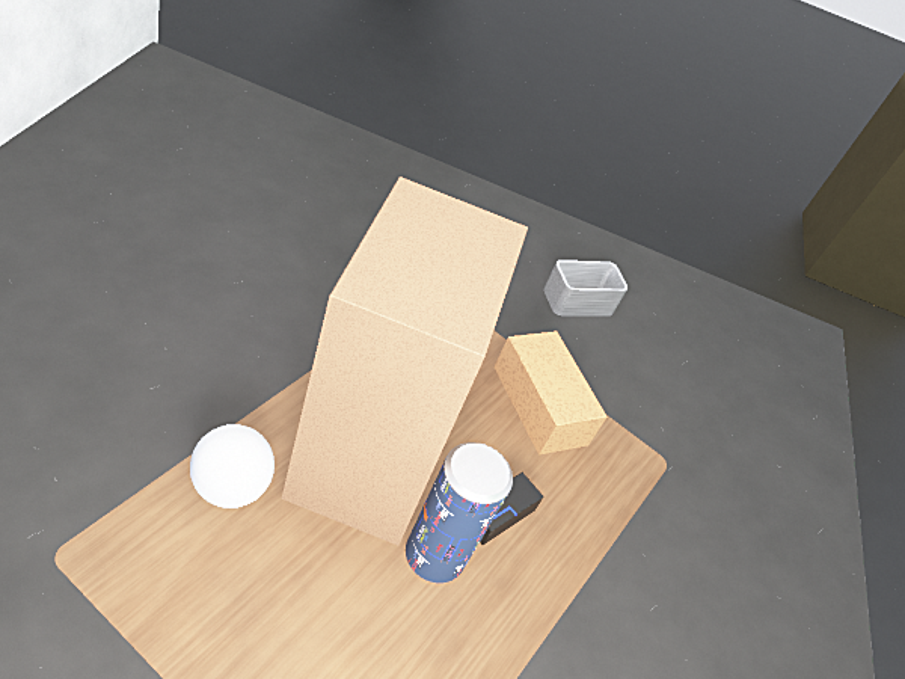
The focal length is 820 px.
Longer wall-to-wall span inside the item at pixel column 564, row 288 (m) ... 0.07
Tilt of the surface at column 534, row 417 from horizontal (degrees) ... 90
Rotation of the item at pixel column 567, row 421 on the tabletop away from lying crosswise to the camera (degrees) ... 68
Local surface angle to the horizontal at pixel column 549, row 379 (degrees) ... 0
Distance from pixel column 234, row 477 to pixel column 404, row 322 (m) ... 0.21
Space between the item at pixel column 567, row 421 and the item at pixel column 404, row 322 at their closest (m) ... 0.08
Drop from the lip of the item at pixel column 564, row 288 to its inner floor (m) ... 0.04
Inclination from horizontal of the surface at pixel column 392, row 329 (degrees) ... 89
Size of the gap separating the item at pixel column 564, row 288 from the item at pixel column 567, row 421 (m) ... 0.08
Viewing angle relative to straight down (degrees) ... 46
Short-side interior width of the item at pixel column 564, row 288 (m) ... 0.04
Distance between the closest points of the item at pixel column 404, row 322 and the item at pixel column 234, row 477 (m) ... 0.01
